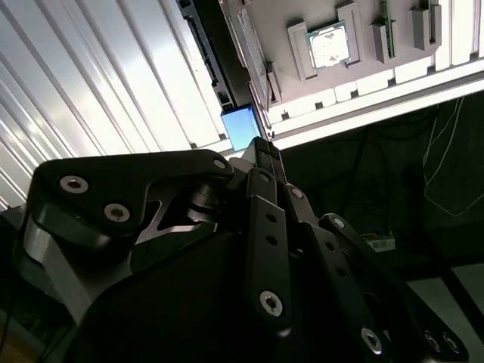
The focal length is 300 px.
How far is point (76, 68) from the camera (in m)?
0.333
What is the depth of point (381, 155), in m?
1.274
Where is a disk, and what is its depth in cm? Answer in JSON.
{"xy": [240, 127], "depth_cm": 19.0}
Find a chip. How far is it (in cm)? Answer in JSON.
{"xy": [329, 46], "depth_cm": 28.8}
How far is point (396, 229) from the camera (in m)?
1.481
